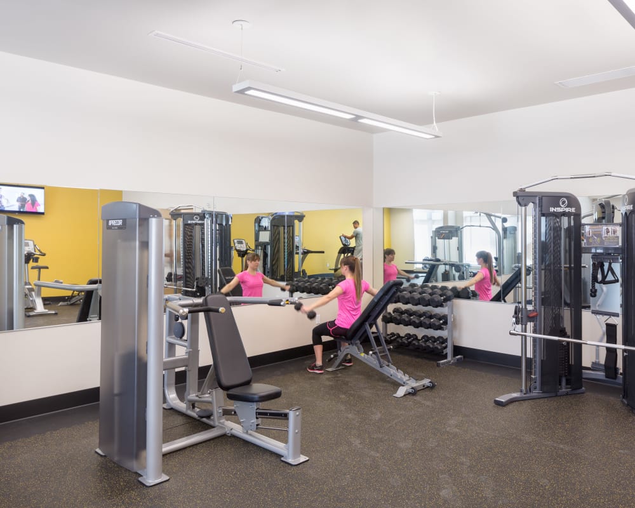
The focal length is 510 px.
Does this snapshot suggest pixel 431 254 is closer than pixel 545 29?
No

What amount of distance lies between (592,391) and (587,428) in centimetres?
95

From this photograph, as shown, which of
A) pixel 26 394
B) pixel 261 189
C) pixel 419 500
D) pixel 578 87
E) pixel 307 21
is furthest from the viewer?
pixel 261 189

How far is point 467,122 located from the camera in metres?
5.37

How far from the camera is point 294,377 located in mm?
4621

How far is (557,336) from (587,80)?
6.12ft

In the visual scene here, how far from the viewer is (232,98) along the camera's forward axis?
4.64 m

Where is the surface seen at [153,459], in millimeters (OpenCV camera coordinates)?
(-841, 1056, 2631)

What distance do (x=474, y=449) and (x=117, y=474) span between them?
2030 millimetres

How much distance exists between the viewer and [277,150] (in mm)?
5172

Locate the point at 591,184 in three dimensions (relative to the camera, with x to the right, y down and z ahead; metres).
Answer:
(2.42, -0.61, 4.52)

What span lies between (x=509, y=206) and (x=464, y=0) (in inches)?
107

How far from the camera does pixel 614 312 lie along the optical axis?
4.20 meters

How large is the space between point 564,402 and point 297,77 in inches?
126

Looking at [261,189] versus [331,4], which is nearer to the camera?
[331,4]

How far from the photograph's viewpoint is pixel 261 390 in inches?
116

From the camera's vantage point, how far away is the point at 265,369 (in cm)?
491

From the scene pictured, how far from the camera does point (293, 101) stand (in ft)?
11.6

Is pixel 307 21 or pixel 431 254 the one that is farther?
pixel 431 254

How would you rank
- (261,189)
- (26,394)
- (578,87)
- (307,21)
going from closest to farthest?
(307,21), (26,394), (578,87), (261,189)

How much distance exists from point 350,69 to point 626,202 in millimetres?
2230

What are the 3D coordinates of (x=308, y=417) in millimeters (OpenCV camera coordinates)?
(-65, 1148, 3594)

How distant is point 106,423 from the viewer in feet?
9.48
